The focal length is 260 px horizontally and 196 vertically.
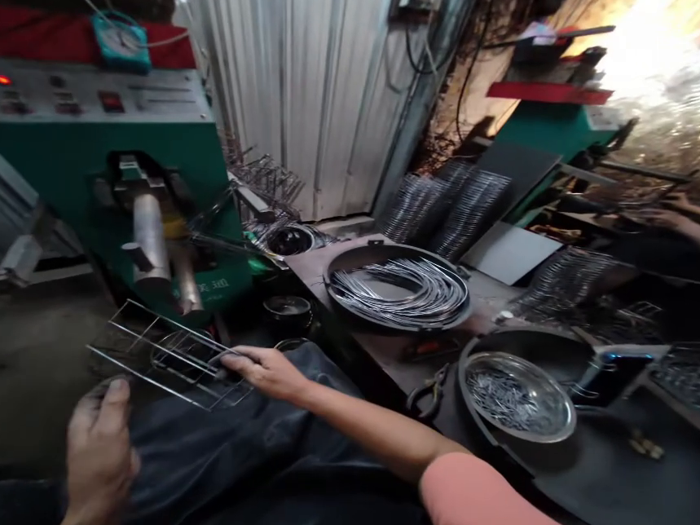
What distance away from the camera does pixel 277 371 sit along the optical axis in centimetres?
28.7

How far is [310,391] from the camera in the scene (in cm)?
28.9

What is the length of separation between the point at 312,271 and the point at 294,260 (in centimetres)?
9.9

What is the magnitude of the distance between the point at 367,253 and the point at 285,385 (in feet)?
1.91

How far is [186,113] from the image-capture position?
469 mm

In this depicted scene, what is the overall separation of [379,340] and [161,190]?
649 millimetres

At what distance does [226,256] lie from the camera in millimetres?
741

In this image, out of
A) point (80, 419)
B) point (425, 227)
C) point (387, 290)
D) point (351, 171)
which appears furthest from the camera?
point (425, 227)

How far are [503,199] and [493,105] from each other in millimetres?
1313

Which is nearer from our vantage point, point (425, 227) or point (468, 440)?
point (468, 440)

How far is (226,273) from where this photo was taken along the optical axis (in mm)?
862

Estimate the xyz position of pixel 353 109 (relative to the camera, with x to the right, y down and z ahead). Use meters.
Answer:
(0.010, -0.947, 1.253)

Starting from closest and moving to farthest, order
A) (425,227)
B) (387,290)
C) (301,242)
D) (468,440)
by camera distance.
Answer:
(468,440) → (387,290) → (301,242) → (425,227)

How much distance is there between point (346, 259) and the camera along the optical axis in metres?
0.78

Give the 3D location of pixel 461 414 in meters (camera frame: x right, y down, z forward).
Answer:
(0.219, 0.405, 0.530)

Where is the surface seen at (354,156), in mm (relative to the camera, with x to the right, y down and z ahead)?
(18, -764, 1440)

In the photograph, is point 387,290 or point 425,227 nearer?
point 387,290

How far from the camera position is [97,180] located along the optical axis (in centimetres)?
44.7

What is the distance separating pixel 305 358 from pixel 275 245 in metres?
0.99

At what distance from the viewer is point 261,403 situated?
461 mm

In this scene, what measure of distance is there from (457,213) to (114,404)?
167.0 centimetres

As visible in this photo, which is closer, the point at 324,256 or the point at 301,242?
the point at 324,256

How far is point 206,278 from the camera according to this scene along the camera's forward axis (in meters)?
0.82
